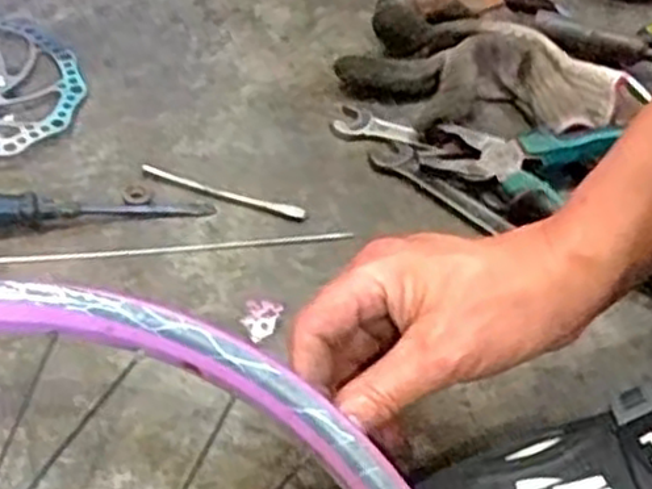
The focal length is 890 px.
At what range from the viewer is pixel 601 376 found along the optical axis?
498 mm

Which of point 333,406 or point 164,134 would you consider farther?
point 164,134

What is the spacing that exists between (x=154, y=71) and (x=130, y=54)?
0.084 feet

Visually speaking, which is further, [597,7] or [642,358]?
[597,7]

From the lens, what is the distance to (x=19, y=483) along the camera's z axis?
0.42m

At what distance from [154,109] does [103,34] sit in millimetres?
89

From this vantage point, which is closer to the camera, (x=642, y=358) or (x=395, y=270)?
(x=395, y=270)

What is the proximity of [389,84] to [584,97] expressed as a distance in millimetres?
129

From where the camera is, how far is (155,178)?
0.55m

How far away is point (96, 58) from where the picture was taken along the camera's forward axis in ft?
2.06

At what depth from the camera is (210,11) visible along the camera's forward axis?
0.67m

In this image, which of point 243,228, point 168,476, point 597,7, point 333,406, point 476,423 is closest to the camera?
point 333,406

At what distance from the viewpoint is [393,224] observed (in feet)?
1.81

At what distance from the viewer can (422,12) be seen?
0.65 m

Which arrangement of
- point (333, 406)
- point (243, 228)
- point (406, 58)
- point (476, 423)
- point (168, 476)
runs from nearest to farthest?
point (333, 406)
point (168, 476)
point (476, 423)
point (243, 228)
point (406, 58)

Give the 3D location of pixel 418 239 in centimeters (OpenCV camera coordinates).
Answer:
(4.0, -0.2, 38.7)

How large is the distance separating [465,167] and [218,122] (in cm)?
16.5

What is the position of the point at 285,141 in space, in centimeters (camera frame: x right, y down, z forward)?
(-2.7, -6.8, 58.8)

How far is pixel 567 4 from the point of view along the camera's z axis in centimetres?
72.0

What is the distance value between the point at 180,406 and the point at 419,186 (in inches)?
8.45

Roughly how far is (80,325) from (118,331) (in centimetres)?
1.7

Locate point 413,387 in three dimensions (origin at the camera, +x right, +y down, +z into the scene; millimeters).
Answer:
(36, 60, 373)

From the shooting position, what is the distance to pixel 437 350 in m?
0.37
